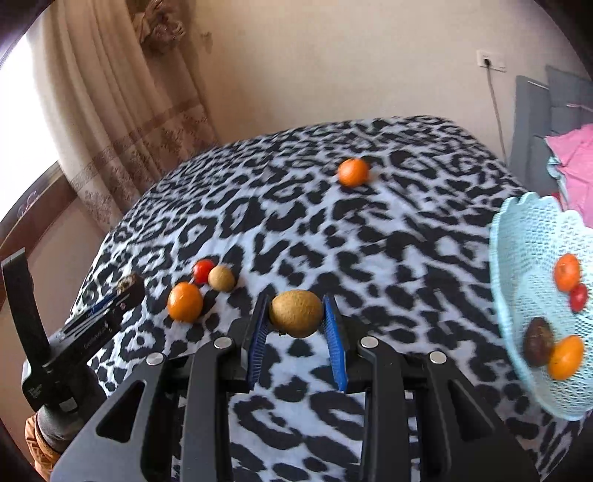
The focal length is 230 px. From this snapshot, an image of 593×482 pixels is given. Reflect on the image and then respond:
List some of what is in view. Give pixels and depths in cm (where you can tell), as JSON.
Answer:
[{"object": "tan fruit", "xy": [295, 312], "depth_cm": 10.6}, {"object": "blue basket", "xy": [526, 245]}]

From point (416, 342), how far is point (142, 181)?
2.997 ft

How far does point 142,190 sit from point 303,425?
2.879 feet

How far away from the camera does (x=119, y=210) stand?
607 mm

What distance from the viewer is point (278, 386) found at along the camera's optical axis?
150 millimetres

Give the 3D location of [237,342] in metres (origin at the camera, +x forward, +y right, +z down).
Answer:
(0.078, -0.021, 0.037)

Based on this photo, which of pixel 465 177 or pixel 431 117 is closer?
pixel 465 177

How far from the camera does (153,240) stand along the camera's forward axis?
0.319 metres

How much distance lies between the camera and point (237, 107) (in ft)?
3.433

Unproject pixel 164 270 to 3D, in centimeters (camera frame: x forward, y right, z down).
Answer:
(27.3, -17.5, 3.7)

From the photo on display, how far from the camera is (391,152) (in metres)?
0.320

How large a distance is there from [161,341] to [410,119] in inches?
22.68

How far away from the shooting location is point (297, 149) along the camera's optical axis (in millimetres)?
404

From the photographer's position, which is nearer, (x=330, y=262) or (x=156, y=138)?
(x=330, y=262)

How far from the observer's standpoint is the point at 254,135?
3.774ft

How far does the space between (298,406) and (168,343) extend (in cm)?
14.8

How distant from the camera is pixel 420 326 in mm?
151

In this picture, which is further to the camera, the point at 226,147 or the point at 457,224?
the point at 226,147
